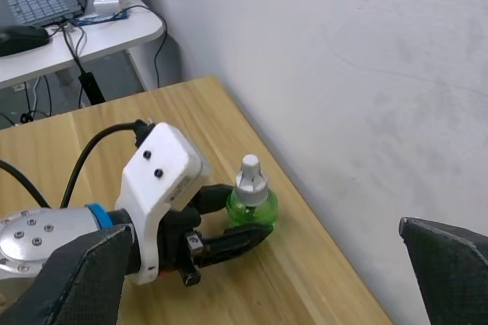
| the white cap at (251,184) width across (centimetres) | 2 |
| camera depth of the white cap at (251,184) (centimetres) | 30 |
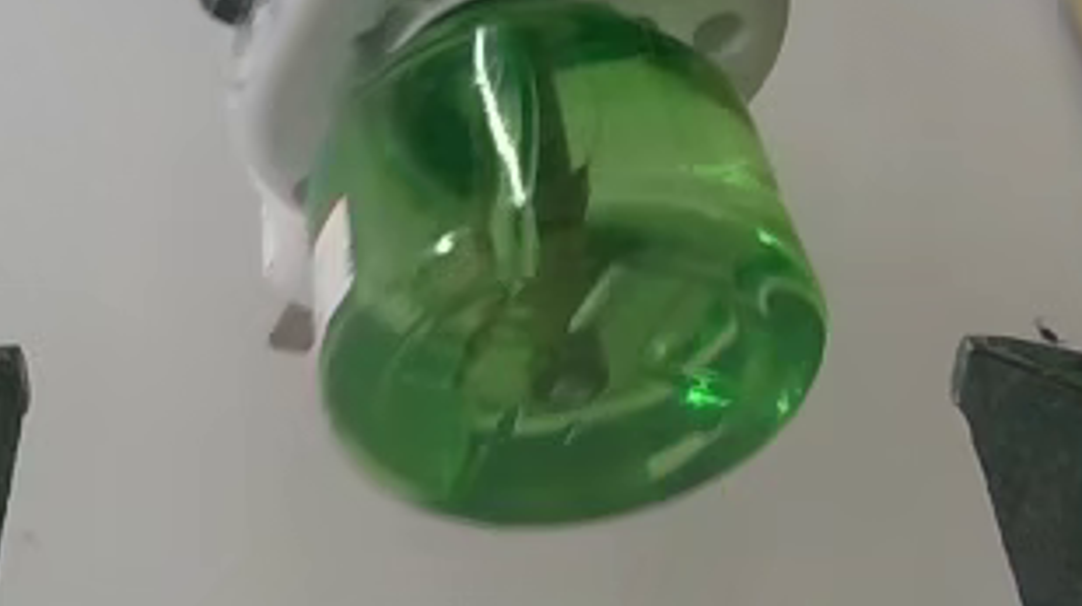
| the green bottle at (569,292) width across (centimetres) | 5 |
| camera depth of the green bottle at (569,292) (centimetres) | 13 |
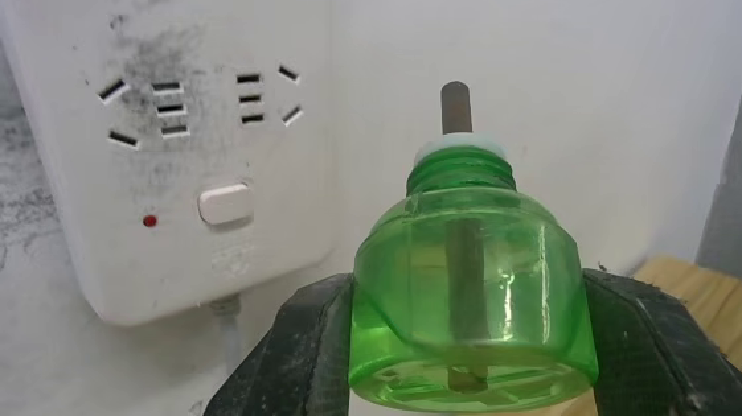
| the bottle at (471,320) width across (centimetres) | 4 |
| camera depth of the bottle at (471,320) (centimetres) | 8 |
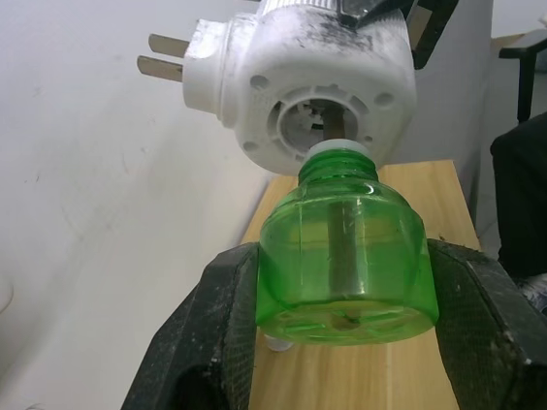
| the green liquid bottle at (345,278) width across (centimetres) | 4 |
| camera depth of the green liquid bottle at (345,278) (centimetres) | 8 |
